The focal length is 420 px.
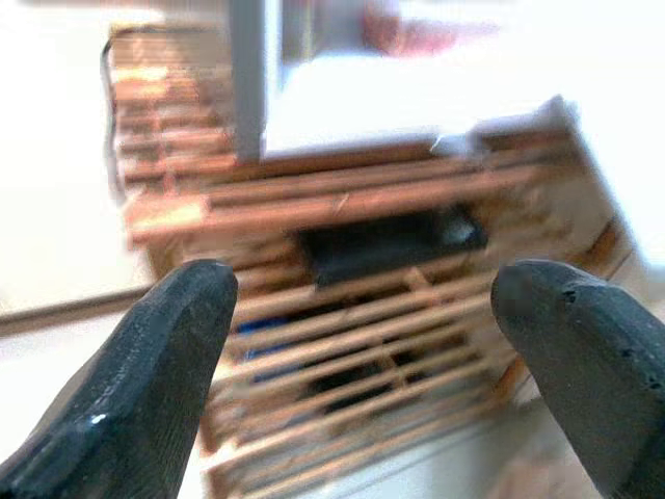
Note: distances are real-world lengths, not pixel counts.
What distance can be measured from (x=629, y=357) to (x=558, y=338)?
16mm

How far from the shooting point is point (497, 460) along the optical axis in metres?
0.826

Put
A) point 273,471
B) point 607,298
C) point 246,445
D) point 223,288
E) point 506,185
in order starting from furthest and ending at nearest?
point 273,471 > point 246,445 > point 506,185 > point 223,288 > point 607,298

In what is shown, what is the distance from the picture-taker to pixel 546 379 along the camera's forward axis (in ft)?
0.281

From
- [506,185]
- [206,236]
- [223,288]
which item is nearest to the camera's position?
[223,288]

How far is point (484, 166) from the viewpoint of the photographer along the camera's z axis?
0.351 meters

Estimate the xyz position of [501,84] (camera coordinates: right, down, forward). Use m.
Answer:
(0.162, -0.156, 0.398)

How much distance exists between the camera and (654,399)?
0.194 feet

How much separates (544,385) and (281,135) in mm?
259

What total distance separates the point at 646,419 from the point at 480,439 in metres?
0.901

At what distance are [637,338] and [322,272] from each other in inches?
14.64

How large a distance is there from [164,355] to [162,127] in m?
0.353

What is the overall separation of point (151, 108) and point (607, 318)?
419mm

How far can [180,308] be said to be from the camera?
73 mm

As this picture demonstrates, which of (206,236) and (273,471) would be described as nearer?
(206,236)

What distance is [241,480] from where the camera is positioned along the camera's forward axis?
0.641 meters

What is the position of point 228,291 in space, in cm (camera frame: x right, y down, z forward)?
(-2.4, 1.0, 9.6)

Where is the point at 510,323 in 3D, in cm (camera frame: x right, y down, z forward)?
(4.1, 1.8, 9.7)

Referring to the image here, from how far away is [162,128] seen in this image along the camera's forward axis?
14.49 inches

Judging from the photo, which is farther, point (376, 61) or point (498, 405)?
point (498, 405)

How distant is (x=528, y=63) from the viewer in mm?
438

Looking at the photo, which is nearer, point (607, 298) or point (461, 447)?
point (607, 298)

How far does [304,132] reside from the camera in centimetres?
31.1
